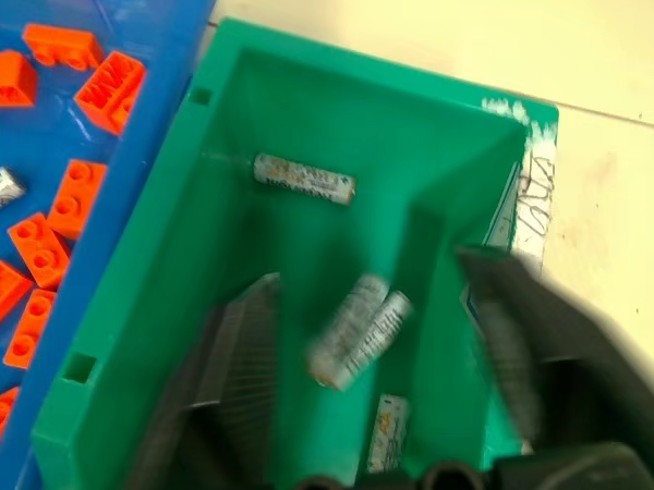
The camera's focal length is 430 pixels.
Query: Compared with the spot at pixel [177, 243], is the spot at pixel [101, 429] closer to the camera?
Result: yes
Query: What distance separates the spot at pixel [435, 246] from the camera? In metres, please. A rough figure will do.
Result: About 0.21 m from the camera.
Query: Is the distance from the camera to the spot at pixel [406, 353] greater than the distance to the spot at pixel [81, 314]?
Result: yes
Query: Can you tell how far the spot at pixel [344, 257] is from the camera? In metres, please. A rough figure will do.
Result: 0.21 m, roughly.
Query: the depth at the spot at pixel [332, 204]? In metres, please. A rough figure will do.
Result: 0.22 m or so.
